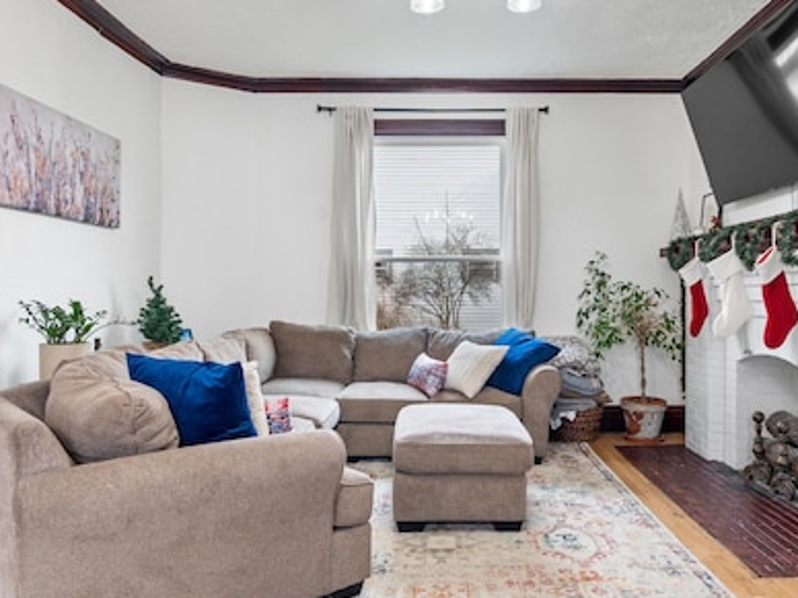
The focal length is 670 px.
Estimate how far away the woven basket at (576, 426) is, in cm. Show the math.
Edges: (558, 426), (600, 425)
Physical size ≈ 30.0 cm
Size in the image = √((600 − 558)² + (426 − 425)²) = 42 px
Depth = focal length × physical size ÷ size in the image = 670 × 30.0 ÷ 42 = 478.6 cm
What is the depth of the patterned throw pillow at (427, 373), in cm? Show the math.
Edges: (443, 360), (428, 398)
Physical size ≈ 27.2 cm
Size in the image = √((443 − 428)² + (398 − 360)²) = 41 px
Depth = focal length × physical size ÷ size in the image = 670 × 27.2 ÷ 41 = 444.5 cm
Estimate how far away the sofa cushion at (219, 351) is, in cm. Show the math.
Edges: (200, 350), (246, 348)
Physical size ≈ 25.5 cm
Size in the image = √((246 − 200)² + (350 − 348)²) = 46 px
Depth = focal length × physical size ÷ size in the image = 670 × 25.5 ÷ 46 = 371.4 cm
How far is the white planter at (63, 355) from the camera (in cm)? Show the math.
Edges: (38, 350), (93, 350)
Physical size ≈ 25.8 cm
Size in the image = 93 − 38 = 55 px
Depth = focal length × physical size ÷ size in the image = 670 × 25.8 ÷ 55 = 314.3 cm
